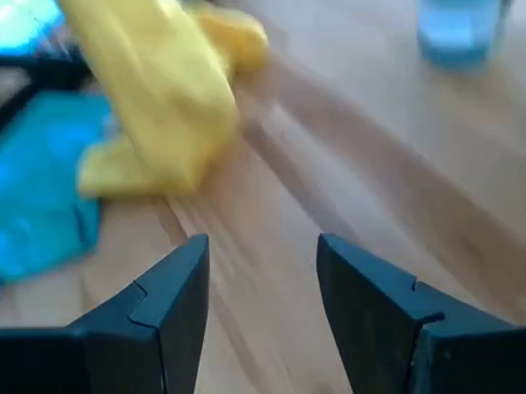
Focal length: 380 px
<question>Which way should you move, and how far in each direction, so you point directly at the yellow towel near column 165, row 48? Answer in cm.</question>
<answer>left: 6 cm and up: 5 cm</answer>
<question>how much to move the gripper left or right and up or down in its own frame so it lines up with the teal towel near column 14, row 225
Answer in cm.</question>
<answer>left: 23 cm and down: 11 cm</answer>
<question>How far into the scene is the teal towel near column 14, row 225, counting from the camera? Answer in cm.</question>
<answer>around 37 cm</answer>
